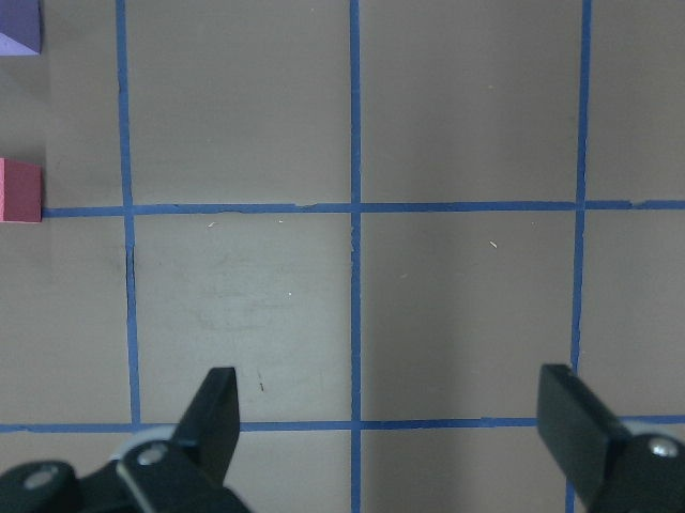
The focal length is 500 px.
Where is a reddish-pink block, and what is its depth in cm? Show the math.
Location: (19, 179)
Endpoints: (20, 162), (20, 221)
Size in pixels = 221 − 162 = 59 px
True size ≈ 5.7 cm
Distance from the camera = focal length × true size ÷ size in pixels = 500 × 5.7 ÷ 59 = 48.3 cm
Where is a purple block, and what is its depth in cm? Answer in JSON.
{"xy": [27, 26], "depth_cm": 48.4}
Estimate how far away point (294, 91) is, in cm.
51.2
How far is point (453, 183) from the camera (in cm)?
52.2
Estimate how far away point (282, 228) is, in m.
0.52
